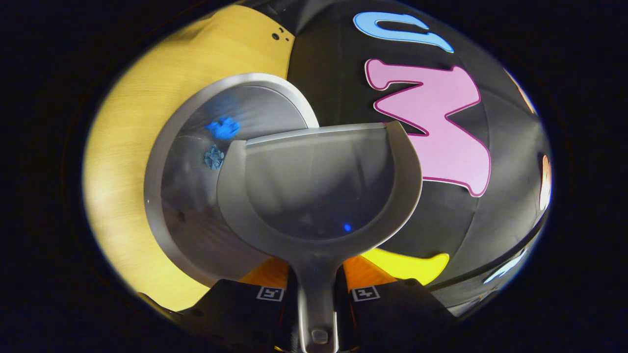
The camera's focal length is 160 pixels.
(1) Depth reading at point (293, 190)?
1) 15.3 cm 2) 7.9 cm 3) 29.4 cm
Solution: 1
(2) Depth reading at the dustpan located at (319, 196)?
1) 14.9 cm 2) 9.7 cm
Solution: 1
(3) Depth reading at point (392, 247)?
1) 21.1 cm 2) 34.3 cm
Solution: 2
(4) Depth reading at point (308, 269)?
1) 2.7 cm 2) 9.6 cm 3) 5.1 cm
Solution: 2
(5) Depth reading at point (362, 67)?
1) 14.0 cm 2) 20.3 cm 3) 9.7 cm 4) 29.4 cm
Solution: 4
